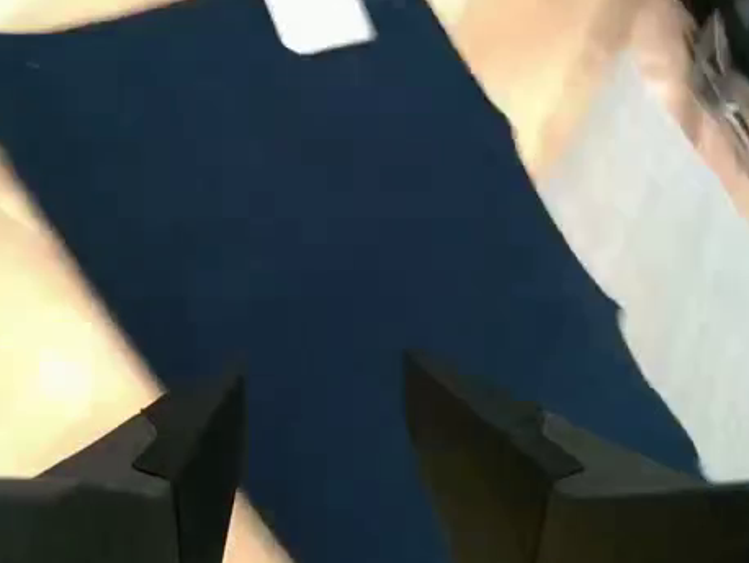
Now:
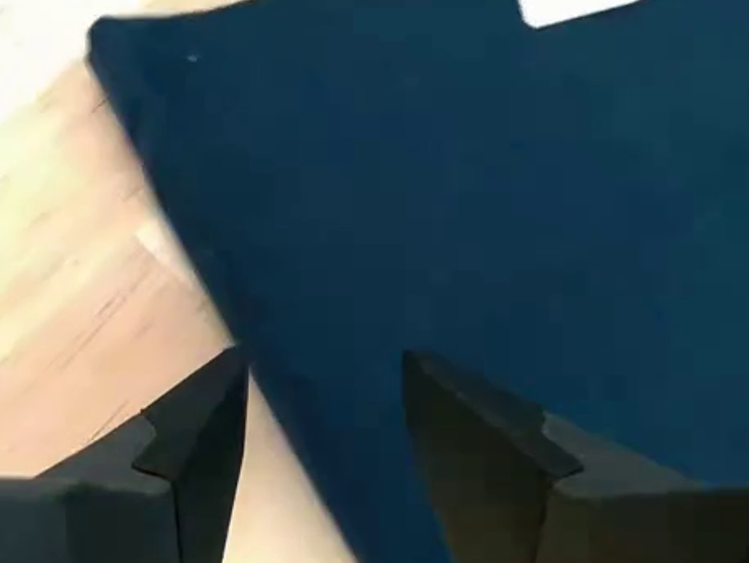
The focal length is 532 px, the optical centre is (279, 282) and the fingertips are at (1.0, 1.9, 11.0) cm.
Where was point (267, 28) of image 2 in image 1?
[96, 48]
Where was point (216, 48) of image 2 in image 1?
[58, 62]
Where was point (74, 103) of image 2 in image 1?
out of view
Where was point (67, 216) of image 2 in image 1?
out of view
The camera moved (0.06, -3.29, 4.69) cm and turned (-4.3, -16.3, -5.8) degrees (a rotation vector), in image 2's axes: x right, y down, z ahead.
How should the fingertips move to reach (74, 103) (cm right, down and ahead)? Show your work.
Same point in image 1: out of view, so can't triangulate
Estimated depth ≈ 13.6 cm
Right of the camera = (x - centre x) * depth / focal length = (74 - 279) * 13.6 / 532 = -5.2 cm
Down from the camera = (y - centre y) * depth / focal length = (103 - 282) * 13.6 / 532 = -4.6 cm
From the fingertips = (right, down, depth) - fingertips = (-5.2, -4.6, 13.6) - (1.0, 1.9, 11.0) = (-6.2, -6.5, 2.6) cm
Would closing now pinch that exact spot? no
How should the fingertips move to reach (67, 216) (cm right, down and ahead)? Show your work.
Same point in image 1: out of view, so can't triangulate
Estimated depth ≈ 13.3 cm
Right of the camera = (x - centre x) * depth / focal length = (67 - 279) * 13.3 / 532 = -5.3 cm
Down from the camera = (y - centre y) * depth / focal length = (216 - 282) * 13.3 / 532 = -1.7 cm
From the fingertips = (right, down, depth) - fingertips = (-5.3, -1.7, 13.3) - (1.0, 1.9, 11.0) = (-6.3, -3.6, 2.3) cm
Would closing now pinch that exact spot? no
